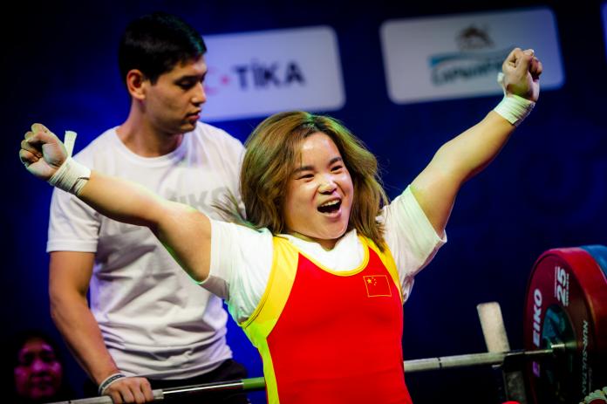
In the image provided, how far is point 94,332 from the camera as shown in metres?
4.89

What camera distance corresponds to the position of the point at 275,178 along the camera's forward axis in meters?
4.28

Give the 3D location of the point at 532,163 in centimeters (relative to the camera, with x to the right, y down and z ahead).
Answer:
(121, -20, 809)

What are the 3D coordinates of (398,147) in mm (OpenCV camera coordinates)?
(484, -277, 7824)

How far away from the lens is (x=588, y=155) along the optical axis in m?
8.20

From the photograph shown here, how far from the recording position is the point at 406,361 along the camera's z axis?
4582 mm

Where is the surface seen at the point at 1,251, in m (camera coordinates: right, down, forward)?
(-1.37, 0.23, 6.95)

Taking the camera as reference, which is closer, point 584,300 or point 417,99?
point 584,300

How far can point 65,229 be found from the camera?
513 centimetres

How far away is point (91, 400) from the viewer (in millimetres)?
4285

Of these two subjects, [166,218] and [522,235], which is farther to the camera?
[522,235]

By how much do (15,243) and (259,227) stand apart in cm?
284

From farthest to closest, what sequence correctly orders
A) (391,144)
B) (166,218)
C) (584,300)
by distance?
(391,144) > (584,300) > (166,218)

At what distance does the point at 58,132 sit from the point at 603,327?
320 cm

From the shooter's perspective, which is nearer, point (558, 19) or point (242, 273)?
point (242, 273)

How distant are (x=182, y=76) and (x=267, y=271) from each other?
152cm

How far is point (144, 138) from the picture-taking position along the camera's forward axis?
544 cm

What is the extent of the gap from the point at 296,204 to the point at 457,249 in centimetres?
379

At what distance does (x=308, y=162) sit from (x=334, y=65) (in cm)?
346

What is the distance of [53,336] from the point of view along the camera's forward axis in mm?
7145

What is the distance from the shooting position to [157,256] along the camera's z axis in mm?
5266

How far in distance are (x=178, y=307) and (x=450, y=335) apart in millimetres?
2944

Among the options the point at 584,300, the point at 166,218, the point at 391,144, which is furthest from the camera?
the point at 391,144
